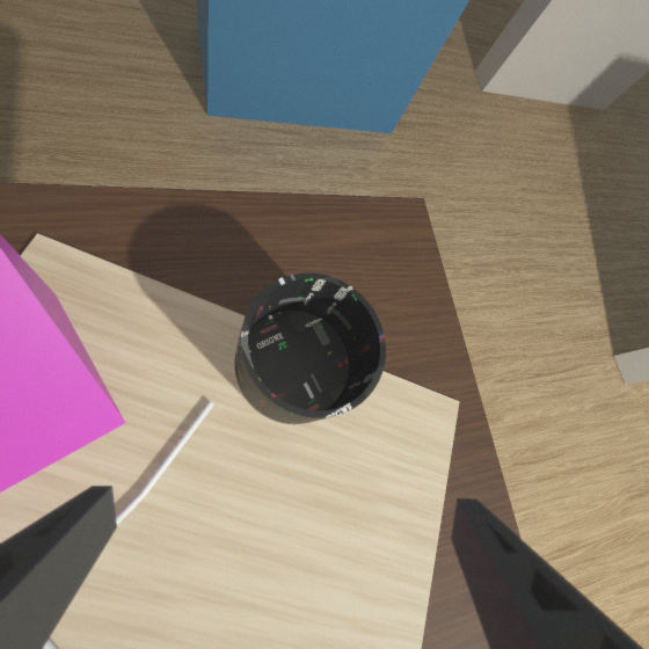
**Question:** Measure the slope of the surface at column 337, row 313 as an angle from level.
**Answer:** around 89 deg

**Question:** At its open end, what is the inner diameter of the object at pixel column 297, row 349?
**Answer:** around 6.9 cm

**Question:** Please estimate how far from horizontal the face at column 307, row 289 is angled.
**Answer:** around 89 deg

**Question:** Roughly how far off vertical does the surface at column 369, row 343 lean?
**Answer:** around 1 deg

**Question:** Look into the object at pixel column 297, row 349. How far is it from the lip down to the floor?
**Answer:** around 4.7 cm

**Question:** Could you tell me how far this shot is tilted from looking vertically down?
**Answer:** around 25 deg

